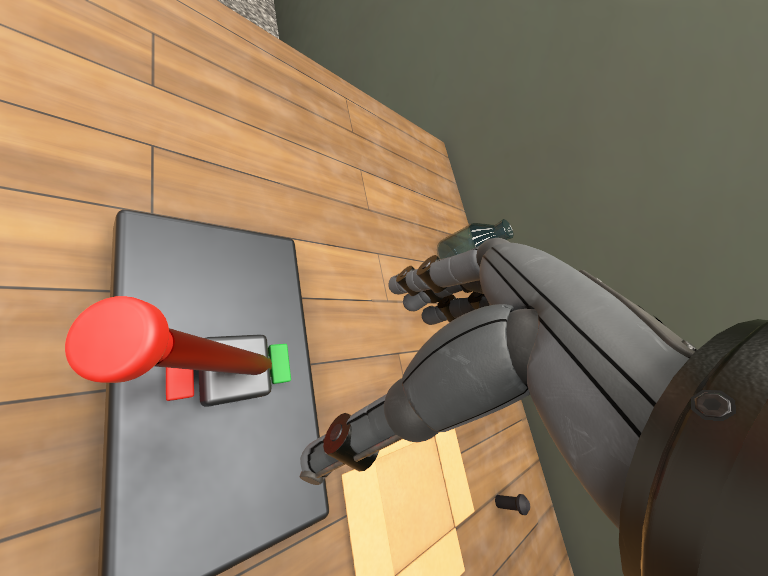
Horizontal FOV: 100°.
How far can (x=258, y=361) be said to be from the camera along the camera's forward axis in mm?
283

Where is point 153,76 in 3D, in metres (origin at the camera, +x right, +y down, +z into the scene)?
(-0.288, -0.264, 0.400)

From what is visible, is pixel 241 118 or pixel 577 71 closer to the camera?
pixel 241 118

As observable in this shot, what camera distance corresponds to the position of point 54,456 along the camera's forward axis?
243 millimetres

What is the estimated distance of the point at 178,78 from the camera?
16.66 inches

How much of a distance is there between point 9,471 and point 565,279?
368mm

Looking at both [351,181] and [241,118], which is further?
[351,181]

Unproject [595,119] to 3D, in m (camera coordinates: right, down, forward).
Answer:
(0.442, -0.352, 0.670)

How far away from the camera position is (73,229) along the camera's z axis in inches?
11.67

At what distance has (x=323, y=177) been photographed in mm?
548

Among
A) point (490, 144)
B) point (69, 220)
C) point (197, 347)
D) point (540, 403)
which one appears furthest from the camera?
point (490, 144)

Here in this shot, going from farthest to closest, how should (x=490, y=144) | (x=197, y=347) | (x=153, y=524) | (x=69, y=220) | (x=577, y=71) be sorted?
(x=490, y=144), (x=577, y=71), (x=69, y=220), (x=153, y=524), (x=197, y=347)

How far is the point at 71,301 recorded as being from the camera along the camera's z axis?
10.98 inches

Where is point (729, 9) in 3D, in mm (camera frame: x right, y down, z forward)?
(579, -467, 537)

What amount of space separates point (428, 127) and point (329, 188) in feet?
1.98

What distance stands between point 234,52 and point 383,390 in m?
0.58

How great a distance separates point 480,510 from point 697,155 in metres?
0.71

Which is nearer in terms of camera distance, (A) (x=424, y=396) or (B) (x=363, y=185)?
(A) (x=424, y=396)

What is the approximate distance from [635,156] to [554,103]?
0.733 feet

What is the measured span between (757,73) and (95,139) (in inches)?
36.70

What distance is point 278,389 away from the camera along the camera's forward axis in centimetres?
33.4

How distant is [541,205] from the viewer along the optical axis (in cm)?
73.9

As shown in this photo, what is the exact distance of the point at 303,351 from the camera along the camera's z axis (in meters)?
0.37
